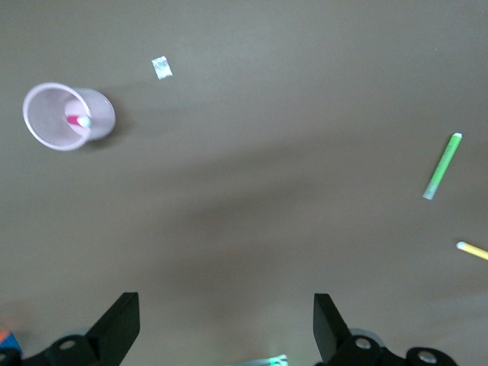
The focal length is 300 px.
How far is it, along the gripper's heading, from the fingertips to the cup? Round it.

27 centimetres

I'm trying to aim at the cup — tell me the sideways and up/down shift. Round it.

left by 28 centimetres, up by 13 centimetres

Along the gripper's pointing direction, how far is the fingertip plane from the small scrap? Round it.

34 centimetres

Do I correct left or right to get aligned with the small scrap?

left

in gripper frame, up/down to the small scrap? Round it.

up by 23 centimetres

